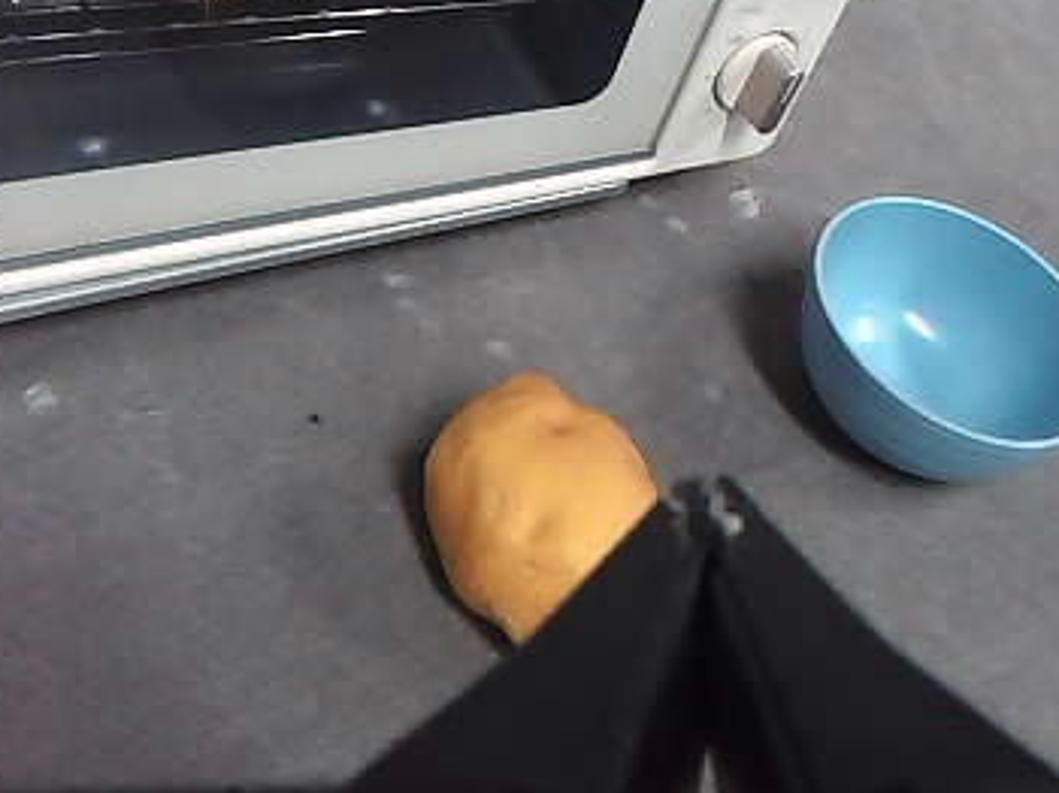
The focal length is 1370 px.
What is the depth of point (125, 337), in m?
0.447
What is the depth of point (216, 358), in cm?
45.4
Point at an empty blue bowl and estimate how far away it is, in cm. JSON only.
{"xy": [954, 340], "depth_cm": 56.1}
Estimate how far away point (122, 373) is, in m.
0.438
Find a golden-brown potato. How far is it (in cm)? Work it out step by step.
Position in the image: (534, 500)
Opposite edges: (444, 576), (601, 411)
Size in the image = √((601 − 444)² + (576 − 411)²) = 228 px
Physical size ≈ 6.6 cm
Distance = focal length × physical size / size in the image = 1370 × 6.6 / 228 = 39.7 cm
